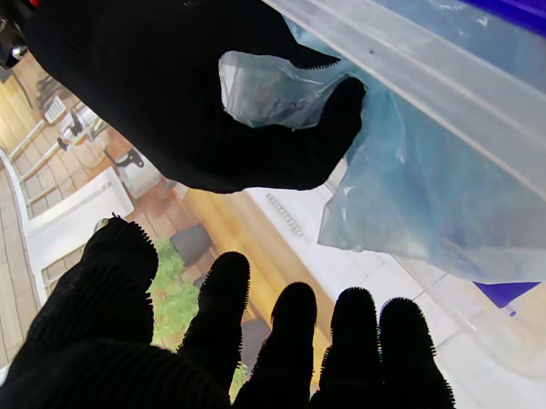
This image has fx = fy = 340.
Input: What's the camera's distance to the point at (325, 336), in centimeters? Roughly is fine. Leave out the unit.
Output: 39
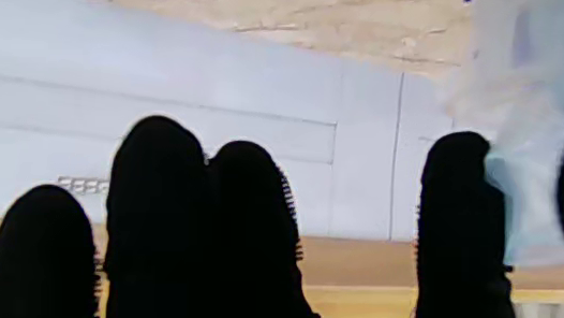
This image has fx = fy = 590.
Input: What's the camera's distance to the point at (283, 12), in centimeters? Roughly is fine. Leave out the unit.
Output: 29
